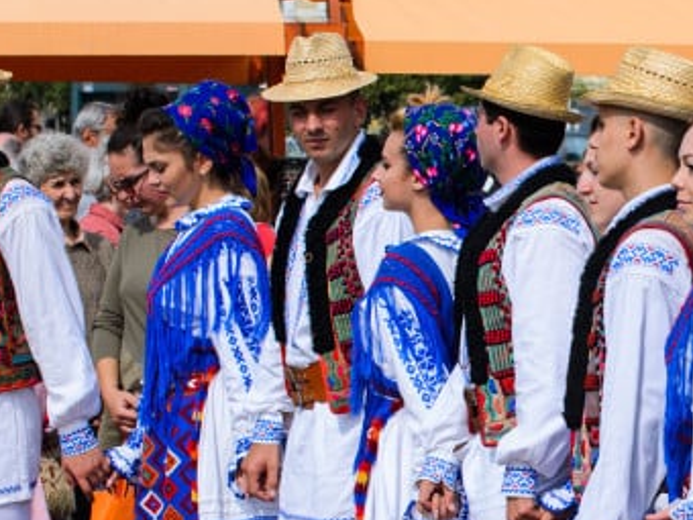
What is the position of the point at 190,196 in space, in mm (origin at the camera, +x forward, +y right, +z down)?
(10735, -529, -214)

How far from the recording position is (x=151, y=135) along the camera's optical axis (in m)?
10.7

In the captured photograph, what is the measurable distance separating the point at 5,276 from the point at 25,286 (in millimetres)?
130

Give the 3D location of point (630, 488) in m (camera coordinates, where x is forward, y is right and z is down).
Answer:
(7.57, 0.69, 0.56)

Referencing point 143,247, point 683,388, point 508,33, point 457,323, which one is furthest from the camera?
point 508,33

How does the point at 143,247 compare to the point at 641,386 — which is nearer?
the point at 641,386

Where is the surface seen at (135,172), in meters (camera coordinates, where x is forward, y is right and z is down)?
(11.94, -0.79, -0.33)

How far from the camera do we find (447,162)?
30.0ft

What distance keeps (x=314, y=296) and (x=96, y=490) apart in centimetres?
110

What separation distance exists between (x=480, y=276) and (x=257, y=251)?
1586 millimetres

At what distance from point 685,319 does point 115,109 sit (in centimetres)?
836

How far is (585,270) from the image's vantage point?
807 cm

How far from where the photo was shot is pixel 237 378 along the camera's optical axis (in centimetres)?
1012

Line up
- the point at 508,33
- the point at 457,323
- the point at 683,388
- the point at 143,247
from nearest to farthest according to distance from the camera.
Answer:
the point at 683,388, the point at 457,323, the point at 143,247, the point at 508,33

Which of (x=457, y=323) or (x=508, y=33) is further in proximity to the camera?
(x=508, y=33)

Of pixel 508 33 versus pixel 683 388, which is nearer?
pixel 683 388

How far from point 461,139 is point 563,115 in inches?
20.0

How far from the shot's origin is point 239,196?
406 inches

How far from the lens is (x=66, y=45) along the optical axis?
1620cm

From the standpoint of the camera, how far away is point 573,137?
45538 millimetres

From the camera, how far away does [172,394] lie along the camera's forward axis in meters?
10.3

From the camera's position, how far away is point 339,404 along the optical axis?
9.76 meters

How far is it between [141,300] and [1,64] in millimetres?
5036
